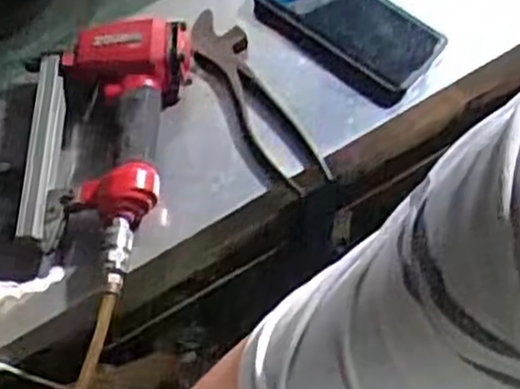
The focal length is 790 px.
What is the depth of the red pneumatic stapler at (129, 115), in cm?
65.7
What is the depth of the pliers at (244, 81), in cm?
68.6
